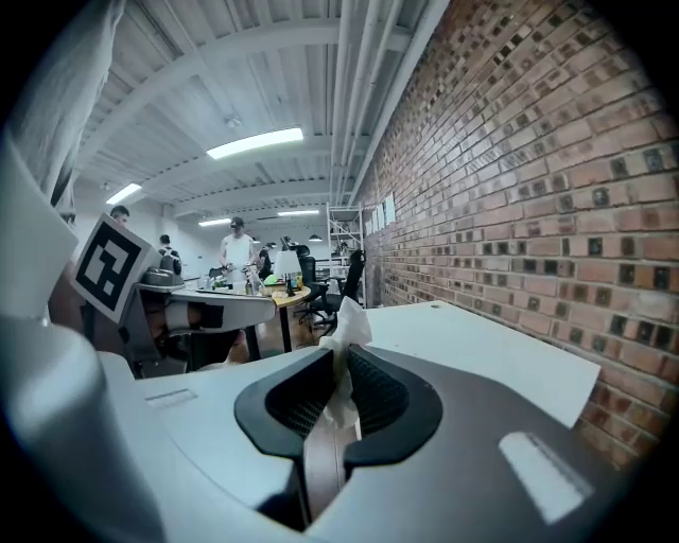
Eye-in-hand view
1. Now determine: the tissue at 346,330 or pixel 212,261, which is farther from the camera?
I'd go with pixel 212,261.
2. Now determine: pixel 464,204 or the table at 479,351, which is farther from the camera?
I'd go with pixel 464,204.
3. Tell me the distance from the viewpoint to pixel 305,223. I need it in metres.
Maybe 4.113 metres.
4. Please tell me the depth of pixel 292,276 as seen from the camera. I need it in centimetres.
Maybe 135.2 centimetres.
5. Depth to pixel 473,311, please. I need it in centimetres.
Pixel 473,311 sits about 58.4 centimetres away.
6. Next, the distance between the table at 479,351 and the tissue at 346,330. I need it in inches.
Around 19.0 inches, point to point.
